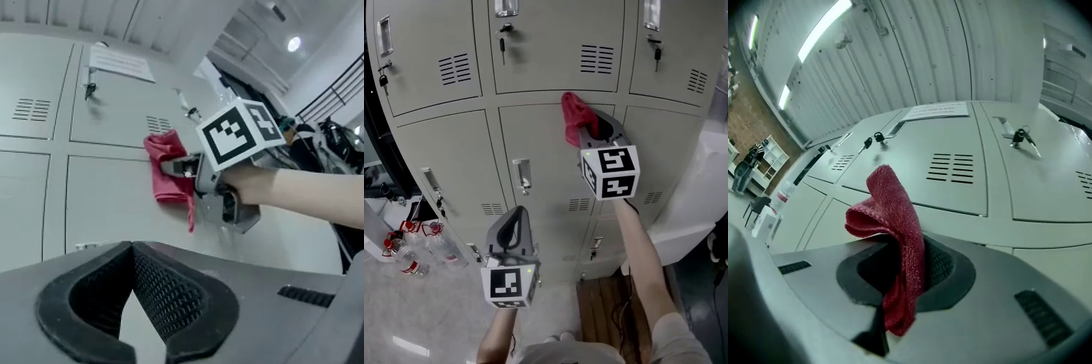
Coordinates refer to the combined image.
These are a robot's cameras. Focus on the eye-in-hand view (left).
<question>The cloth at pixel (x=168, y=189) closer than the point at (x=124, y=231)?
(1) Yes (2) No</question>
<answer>2</answer>
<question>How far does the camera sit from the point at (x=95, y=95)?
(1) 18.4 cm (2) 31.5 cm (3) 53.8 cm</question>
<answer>2</answer>
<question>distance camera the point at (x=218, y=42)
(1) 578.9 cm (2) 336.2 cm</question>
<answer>2</answer>
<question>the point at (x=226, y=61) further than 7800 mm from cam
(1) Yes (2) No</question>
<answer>2</answer>
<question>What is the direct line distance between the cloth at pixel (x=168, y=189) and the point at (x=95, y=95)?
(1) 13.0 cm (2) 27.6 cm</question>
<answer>2</answer>
